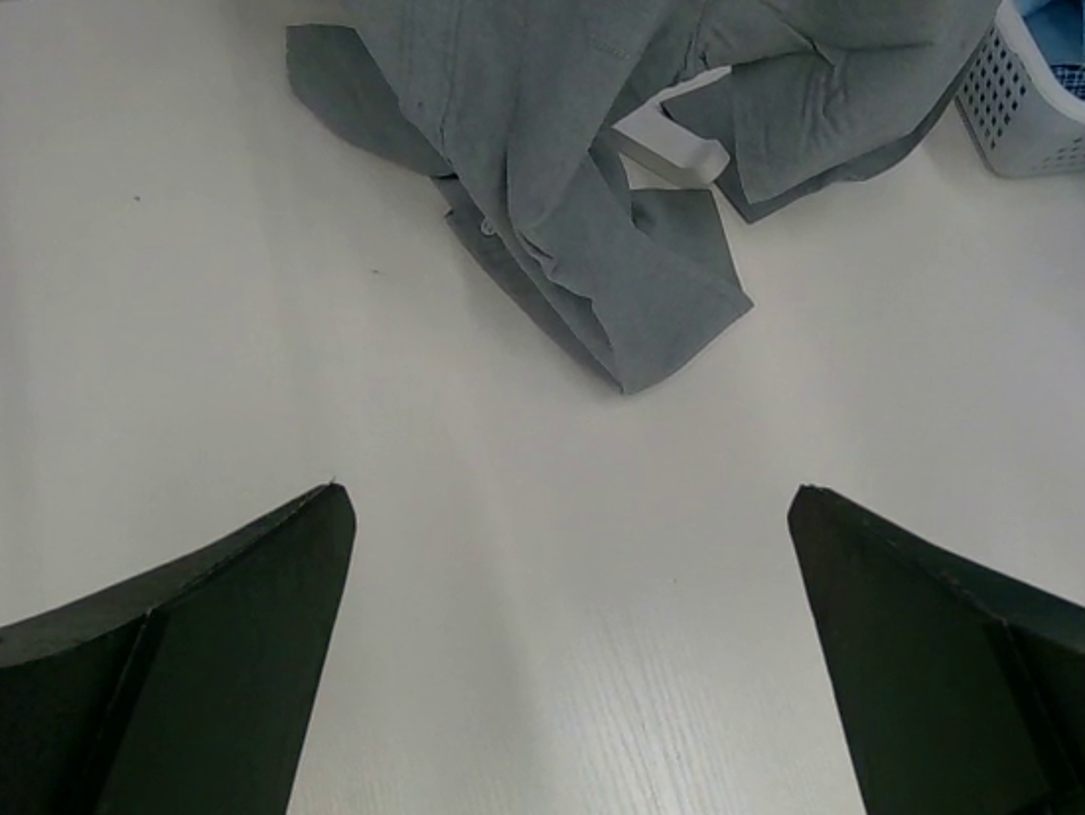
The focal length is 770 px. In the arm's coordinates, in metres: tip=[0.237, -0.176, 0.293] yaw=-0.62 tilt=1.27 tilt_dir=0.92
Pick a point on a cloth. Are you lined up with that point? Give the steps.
Cloth: pixel (506, 44)
Going straight down, the gripper lands at: (524, 652)
Error right in the picture ≈ -0.026 m
Error up in the picture ≈ 0.263 m
Picture right, in the arm's axes = (cos(yaw), sin(yaw)) = (cos(-0.62), sin(-0.62)) = (0.814, -0.581)
Picture up, in the arm's axes = (-sin(yaw), cos(yaw)) = (0.581, 0.814)
Move = error right · picture right + error up · picture up = -0.026 · (0.814, -0.581) + 0.263 · (0.581, 0.814) = (0.132, 0.229) m
Goal = tip + move = (0.237, -0.176) + (0.132, 0.229) = (0.369, 0.053) m
Length of the move = √(0.132² + 0.229²) = 0.264 m
Lined up (within 0.02 m)? 0.264 ≥ 0.02, so no
